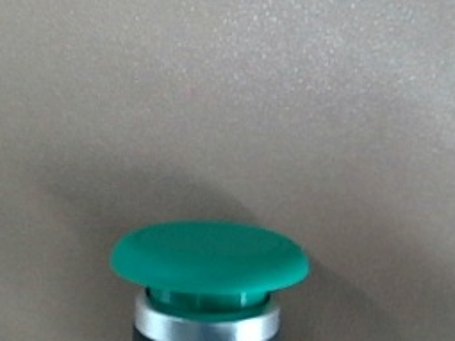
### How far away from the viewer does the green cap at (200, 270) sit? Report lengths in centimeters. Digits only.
12.8

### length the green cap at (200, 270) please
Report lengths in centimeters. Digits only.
3.8

